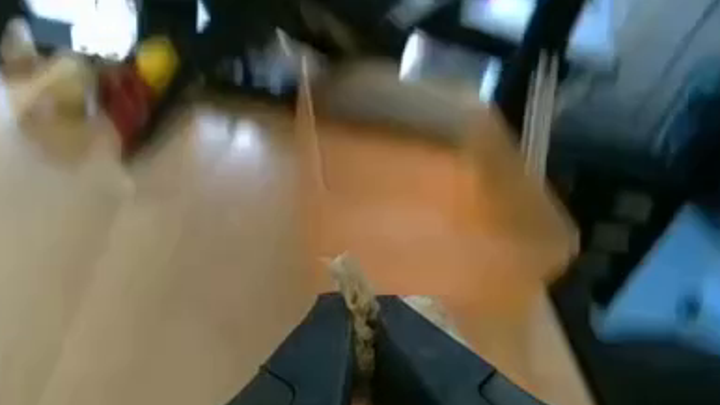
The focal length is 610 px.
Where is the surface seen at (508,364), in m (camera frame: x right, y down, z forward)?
(0.097, 0.108, 0.407)

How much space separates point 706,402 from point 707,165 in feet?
1.157

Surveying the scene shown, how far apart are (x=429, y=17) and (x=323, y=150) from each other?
166 millimetres

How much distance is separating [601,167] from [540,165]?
13.3 cm

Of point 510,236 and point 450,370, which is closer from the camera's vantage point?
point 450,370

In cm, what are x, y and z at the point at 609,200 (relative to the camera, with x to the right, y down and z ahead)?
(27.2, -0.2, 69.3)

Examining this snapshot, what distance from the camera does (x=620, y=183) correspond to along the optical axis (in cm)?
68.3

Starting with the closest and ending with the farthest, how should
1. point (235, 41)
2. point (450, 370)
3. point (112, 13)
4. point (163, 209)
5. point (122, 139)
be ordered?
point (450, 370) < point (235, 41) < point (163, 209) < point (122, 139) < point (112, 13)

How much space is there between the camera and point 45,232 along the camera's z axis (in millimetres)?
379

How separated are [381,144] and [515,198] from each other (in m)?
0.151

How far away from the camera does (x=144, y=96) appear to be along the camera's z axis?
511 mm

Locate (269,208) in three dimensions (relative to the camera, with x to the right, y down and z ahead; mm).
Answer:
(-72, 5, 471)

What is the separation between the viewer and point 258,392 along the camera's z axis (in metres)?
0.068

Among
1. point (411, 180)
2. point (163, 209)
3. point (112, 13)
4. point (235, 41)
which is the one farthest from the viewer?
point (112, 13)

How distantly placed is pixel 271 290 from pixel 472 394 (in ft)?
1.113

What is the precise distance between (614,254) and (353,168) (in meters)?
0.360

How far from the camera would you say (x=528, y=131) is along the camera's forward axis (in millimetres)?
592

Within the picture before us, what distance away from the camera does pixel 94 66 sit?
1.739 ft

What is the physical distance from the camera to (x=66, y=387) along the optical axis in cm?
29.6

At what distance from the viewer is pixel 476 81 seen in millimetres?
634

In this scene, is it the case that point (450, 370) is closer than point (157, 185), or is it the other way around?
point (450, 370)

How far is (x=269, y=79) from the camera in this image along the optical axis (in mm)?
604

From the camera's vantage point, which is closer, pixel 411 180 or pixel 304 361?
pixel 304 361
